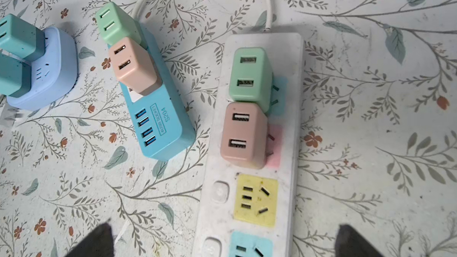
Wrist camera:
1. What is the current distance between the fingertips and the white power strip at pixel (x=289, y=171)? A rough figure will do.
Looks like 12cm.
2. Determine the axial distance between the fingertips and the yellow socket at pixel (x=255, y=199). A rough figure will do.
9cm more.
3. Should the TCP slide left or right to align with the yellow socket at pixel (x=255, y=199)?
Pretty sure it's right.
